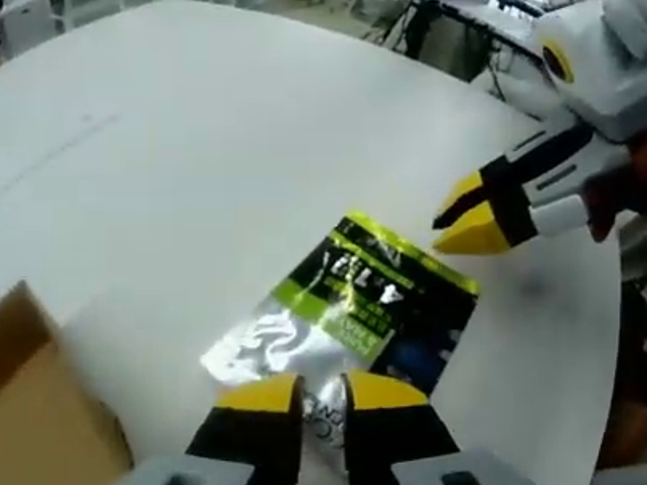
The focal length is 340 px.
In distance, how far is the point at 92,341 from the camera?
174 millimetres

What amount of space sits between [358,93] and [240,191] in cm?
23.1

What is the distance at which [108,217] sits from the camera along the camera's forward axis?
0.771 feet

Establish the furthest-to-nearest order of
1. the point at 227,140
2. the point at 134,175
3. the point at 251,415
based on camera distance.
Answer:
the point at 227,140 → the point at 134,175 → the point at 251,415

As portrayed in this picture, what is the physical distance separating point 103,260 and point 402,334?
0.215 m

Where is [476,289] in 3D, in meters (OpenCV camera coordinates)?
(0.113, 0.036, 0.233)

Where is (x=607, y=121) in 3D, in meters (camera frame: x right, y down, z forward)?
(0.144, -0.059, 0.118)

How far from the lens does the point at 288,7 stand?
3.297m

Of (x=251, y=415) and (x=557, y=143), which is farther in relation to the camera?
(x=557, y=143)

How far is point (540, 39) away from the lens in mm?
128

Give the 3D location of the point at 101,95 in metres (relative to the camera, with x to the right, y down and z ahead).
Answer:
(-0.299, -0.193, 0.353)

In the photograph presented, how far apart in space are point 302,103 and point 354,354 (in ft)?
0.955

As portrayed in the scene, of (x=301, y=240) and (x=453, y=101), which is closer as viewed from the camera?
(x=301, y=240)

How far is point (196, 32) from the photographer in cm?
51.8

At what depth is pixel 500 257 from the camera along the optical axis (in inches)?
10.22

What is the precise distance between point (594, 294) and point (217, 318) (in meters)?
0.327

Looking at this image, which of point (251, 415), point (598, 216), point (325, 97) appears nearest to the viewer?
point (251, 415)

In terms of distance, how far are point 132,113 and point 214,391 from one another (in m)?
0.324

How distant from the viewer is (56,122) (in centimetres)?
31.0

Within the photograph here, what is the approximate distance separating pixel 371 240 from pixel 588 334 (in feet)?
0.692

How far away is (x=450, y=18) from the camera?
1.666 ft

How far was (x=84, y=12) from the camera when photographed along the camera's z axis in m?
1.404

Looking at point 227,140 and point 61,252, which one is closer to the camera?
point 61,252
